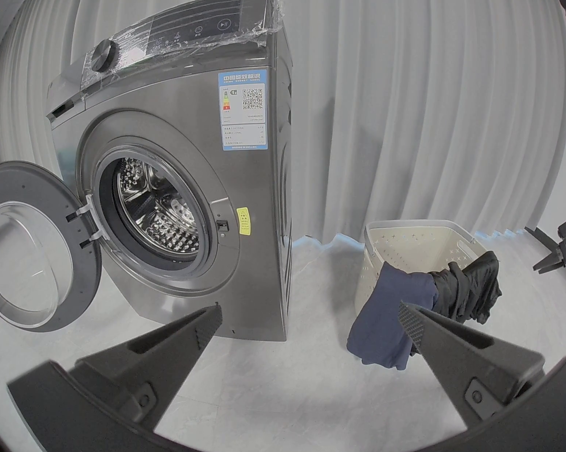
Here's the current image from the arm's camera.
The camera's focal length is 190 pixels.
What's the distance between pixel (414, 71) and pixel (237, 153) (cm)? 87.6 centimeters.
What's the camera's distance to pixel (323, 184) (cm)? 87.1 centimeters.
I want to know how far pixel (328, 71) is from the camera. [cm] 59.7 centimeters.
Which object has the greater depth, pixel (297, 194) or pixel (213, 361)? Pixel (297, 194).
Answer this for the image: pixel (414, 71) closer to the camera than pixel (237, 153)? No.
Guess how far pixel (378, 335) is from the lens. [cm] 39.5 centimeters.
